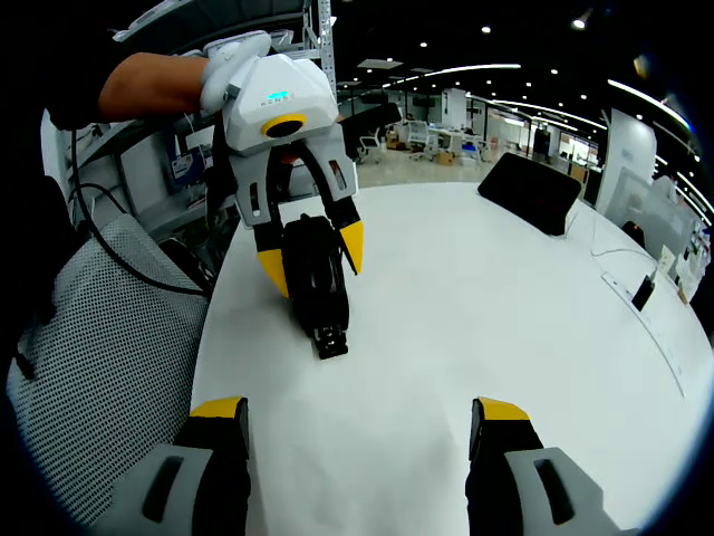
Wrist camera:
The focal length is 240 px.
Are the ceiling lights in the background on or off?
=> The ceiling lights are on.
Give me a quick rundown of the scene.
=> A white table in a large office-like room fills most of the view, with a person's hand on a white gripper with yellow-tipped fingers at the left holding a dark object. Another pair of yellow-tipped fingers shows at the bottom edge, and a black object sits toward the far side of the table. Behind it are desks, chairs and a dark ceiling with bright strip lights.
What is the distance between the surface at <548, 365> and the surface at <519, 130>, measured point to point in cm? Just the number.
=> 611
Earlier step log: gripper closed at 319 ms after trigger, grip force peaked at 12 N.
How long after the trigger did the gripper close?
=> The gripper closed 319 ms after the trigger.
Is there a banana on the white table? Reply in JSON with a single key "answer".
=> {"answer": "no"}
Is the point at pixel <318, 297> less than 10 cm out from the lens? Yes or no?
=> no
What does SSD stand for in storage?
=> Solid-state drive
